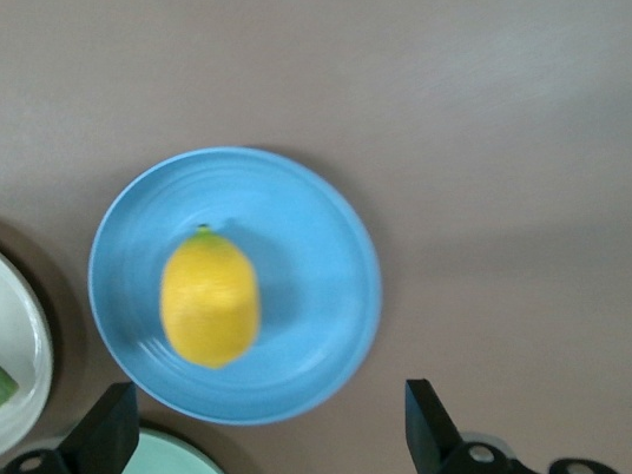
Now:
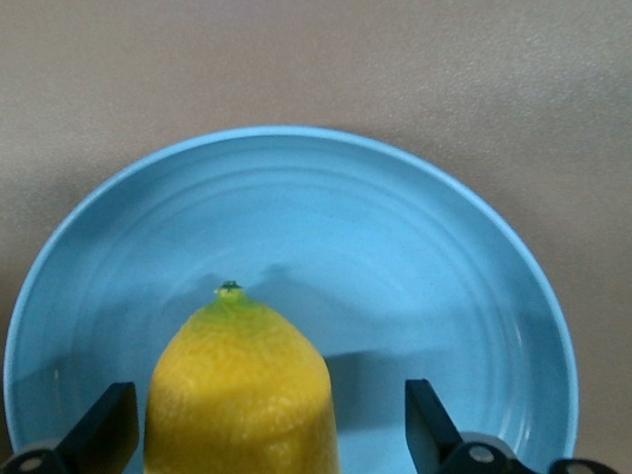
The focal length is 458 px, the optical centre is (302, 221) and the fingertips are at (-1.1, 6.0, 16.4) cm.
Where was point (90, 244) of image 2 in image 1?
[132, 206]
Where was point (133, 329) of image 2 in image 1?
[154, 253]
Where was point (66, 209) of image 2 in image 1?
[118, 188]
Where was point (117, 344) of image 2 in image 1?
[145, 262]
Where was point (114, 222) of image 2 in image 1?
[145, 194]
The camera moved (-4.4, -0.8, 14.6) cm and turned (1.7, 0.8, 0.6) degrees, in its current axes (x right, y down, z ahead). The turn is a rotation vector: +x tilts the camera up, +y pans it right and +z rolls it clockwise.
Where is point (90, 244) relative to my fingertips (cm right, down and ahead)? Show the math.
In image 1: (132, 206)
Lens distortion: small
Without the rotation = (132, 206) rotated by (-1.7, -0.8, -0.6) degrees = (125, 221)
Shift in x = 125 - 90 = 35 px
Pixels from centre = 125 - 302 = -177 px
Depth = (focal length * move right - pixels from centre * move ahead) / shift = (458 * (-4.4) - (-177) * 14.6) / 35 = (-2015.2 - (-2584.2)) / 35 = 569 / 35 = 16.3 cm
Right of the camera = (x - centre x) * depth / focal length = (90 - 302) * 16.3 / 458 = -7.5 cm
Down from the camera = (y - centre y) * depth / focal length = (244 - 221) * 16.3 / 458 = 0.8 cm
Offset = (right, down, depth) - fingertips = (-7.5, 0.8, 16.3) - (-1.1, 6.0, 16.4) = (-6.4, -5.2, -0.1) cm
Between the fingers? no
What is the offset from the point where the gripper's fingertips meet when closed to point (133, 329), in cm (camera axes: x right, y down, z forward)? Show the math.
In image 1: (154, 253)
Lens distortion: small
Without the rotation = (154, 253) rotated by (-1.7, -0.8, -0.6) degrees = (147, 268)
Shift in y = 268 - 329 = -61 px
Pixels from centre = 268 - 221 = 47 px
Depth = (focal length * move down - pixels from centre * move ahead) / shift = (458 * (-0.8) - 47 * 14.6) / (-61) = (-366.4 - 686.2) / (-61) = -1052.6 / (-61) = 17.3 cm
Right of the camera = (x - centre x) * depth / focal length = (133 - 302) * 17.3 / 458 = -6.4 cm
Down from the camera = (y - centre y) * depth / focal length = (329 - 221) * 17.3 / 458 = 4.1 cm
Offset = (right, down, depth) - fingertips = (-6.4, 4.1, 17.3) - (-1.1, 6.0, 16.4) = (-5.3, -1.9, 0.9) cm
Between the fingers? no
